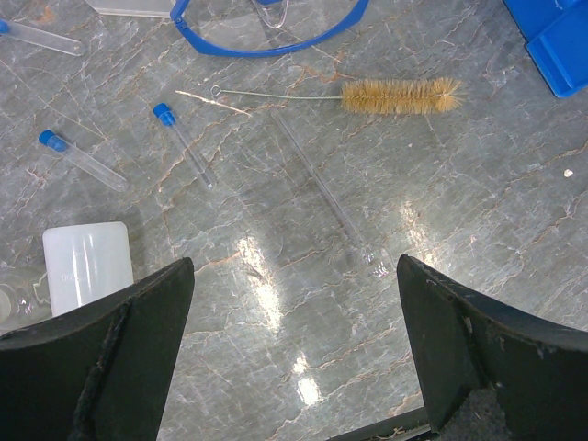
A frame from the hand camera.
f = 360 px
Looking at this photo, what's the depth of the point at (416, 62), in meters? 0.304 m, roughly.
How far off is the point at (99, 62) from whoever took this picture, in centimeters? The point at (99, 62) sits about 31.2 cm away.
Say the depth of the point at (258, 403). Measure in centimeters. Looks like 31.6 cm.
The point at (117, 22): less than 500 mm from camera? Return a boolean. true
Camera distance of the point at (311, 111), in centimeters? It's about 30.8 cm away.
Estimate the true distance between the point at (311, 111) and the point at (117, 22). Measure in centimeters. approx 18.7 cm
